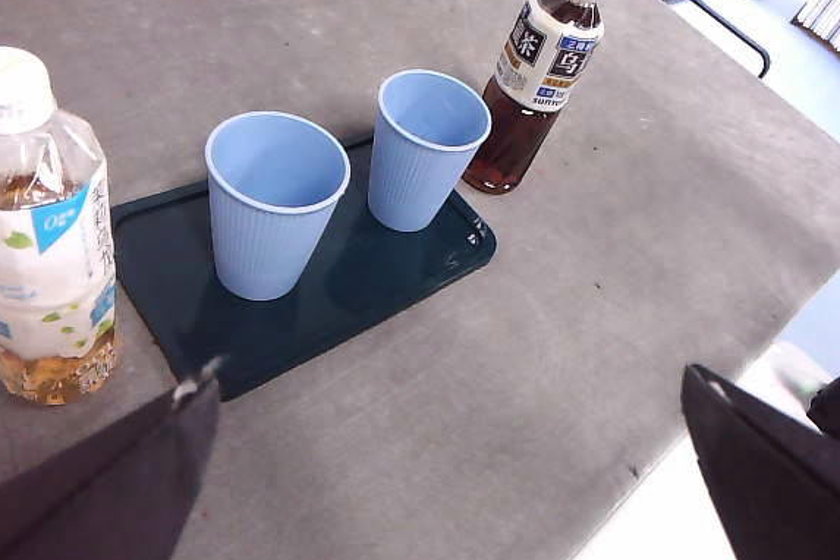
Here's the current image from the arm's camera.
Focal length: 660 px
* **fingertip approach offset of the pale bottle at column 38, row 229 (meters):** 0.139
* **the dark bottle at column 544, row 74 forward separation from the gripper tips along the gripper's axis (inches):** 16.1
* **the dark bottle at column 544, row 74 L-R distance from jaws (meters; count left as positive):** -0.069
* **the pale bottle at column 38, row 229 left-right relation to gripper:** left
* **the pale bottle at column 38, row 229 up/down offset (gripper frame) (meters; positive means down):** 0.021
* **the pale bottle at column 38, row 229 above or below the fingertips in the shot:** above
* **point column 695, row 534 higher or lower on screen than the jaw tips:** lower
